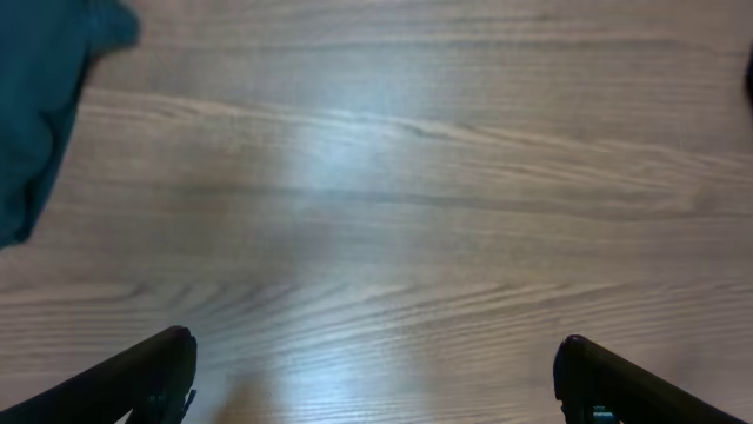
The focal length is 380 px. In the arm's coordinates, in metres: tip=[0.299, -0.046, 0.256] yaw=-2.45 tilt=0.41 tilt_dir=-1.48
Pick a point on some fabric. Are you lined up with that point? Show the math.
Fabric: at (55, 31)
Spot straight below the gripper: (307, 214)
Offset right in the image: about -0.173 m
Offset up in the image: about 0.136 m
Image right, in the arm's axes = (cos(yaw), sin(yaw)) = (cos(-2.45), sin(-2.45)) = (-0.770, -0.638)
Image up, in the arm's axes = (-sin(yaw), cos(yaw)) = (0.638, -0.770)
Move = offset right * image right + offset up * image up = -0.173 * (-0.770, -0.638) + 0.136 * (0.638, -0.770) = (0.220, 0.006) m
Target = tip + move = (0.299, -0.046) + (0.220, 0.006) = (0.519, -0.040) m
Distance to move = sqrt(0.220^2 + 0.006^2) = 0.220 m
Lined up (within 0.02 m)? 0.220 >= 0.02, so no
